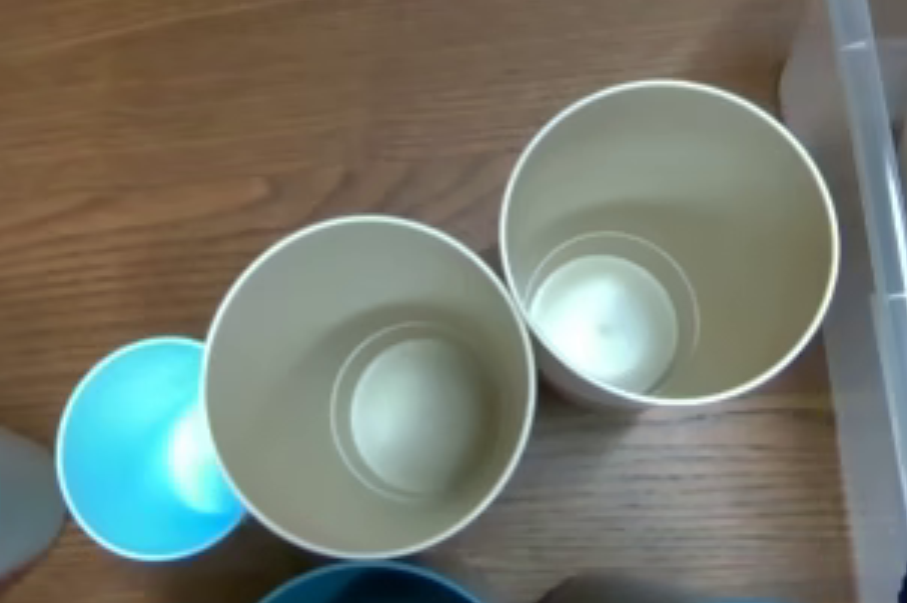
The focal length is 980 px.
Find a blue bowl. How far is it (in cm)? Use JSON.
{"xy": [154, 505], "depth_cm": 37.0}
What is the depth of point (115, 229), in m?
0.457
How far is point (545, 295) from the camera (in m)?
0.416
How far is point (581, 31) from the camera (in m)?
0.466
